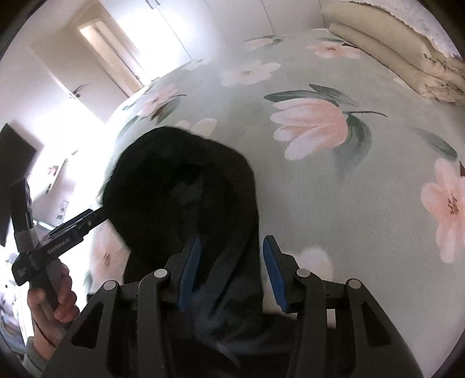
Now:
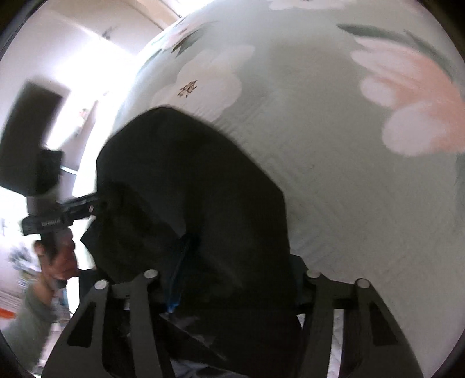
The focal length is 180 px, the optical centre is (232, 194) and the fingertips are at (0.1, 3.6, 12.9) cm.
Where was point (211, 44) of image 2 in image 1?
[185, 115]
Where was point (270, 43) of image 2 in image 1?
[222, 116]
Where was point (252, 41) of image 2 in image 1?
[211, 115]
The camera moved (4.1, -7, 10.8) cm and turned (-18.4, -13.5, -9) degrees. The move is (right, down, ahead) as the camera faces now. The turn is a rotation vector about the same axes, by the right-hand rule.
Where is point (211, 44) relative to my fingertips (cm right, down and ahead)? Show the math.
Same point in image 1: (185, 115)
Lens distortion: large, but it has little effect on this depth
Corrected for the turn = (185, 115) rotated by (18.4, 13.5, 9) degrees = (243, 31)
Parallax in x = 243 - 211 = 32 px
Pixels from centre = 243 - 232 = 11 px
Depth = (focal length * move right - pixels from centre * move ahead) / parallax = (180 * 4.1 - 11 * 10.8) / 32 = (738 - 118.8) / 32 = 619.2 / 32 = 19.4 cm
Right of the camera ≈ -3.1 cm
Down from the camera ≈ -22.1 cm
From the fingertips = (right, down, depth) - fingertips = (-3.1, -22.1, 19.4) - (0.1, 3.6, 12.9) = (-3.2, -25.7, 6.5) cm
Would closing now pinch that exact spot? no
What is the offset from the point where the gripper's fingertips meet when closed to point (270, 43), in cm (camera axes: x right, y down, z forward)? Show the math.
Same point in image 1: (222, 116)
Lens distortion: too large to triangulate
Estimated depth ≈ 14.2 cm
Right of the camera ≈ 4.1 cm
Down from the camera ≈ -16.5 cm
From the fingertips = (right, down, depth) - fingertips = (4.1, -16.5, 14.2) - (0.1, 3.6, 12.9) = (4.0, -20.1, 1.3) cm
Would closing now pinch that exact spot? no
